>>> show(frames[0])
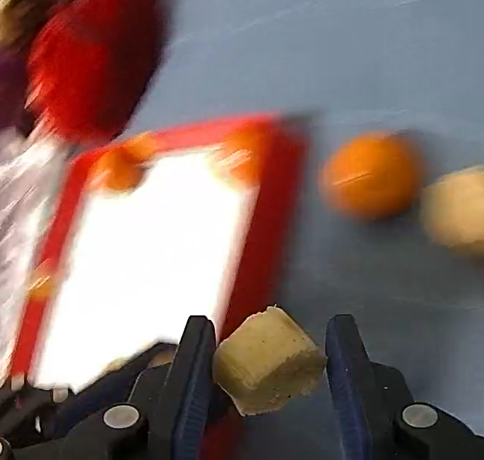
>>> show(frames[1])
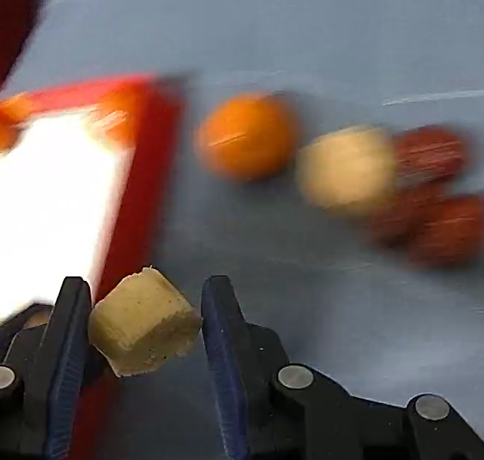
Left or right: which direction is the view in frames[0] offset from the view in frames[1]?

left

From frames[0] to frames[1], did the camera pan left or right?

right

